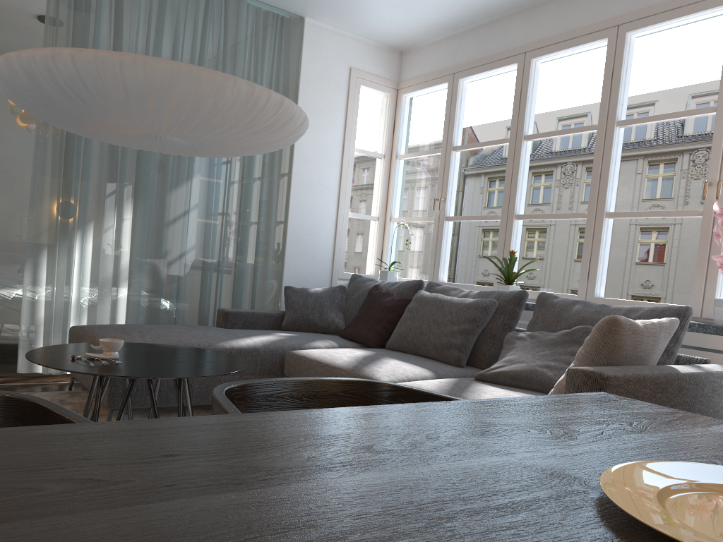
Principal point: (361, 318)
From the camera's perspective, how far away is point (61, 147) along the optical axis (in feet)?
12.8

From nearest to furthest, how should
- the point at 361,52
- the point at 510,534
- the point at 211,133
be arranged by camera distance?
the point at 510,534 < the point at 211,133 < the point at 361,52

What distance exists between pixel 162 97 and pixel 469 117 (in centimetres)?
2951

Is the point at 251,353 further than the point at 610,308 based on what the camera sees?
Yes

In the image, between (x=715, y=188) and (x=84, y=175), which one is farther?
(x=84, y=175)

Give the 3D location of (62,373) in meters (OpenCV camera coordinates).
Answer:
(-1.94, 0.36, 4.05)

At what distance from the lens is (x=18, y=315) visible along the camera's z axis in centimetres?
386

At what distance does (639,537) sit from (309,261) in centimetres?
455

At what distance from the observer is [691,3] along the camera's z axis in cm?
330

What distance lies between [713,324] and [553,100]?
27.4 m

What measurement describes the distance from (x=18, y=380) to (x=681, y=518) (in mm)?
4106

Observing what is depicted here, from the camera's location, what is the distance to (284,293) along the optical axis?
4.64 metres

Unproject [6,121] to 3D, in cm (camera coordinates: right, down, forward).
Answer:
(-211, -117, 371)

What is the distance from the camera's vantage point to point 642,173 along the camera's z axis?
188 ft

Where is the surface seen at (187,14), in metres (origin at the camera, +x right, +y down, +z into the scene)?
(-1.18, -2.07, 4.25)

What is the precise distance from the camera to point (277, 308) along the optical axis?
193 inches

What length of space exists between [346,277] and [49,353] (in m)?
3.05

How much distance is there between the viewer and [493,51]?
14.6 feet

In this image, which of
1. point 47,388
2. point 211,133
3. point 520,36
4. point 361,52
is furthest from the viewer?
point 361,52

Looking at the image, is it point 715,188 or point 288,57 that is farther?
point 288,57

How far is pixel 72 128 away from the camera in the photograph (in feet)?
9.92

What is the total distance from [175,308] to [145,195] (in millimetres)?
806

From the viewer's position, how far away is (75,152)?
395 centimetres
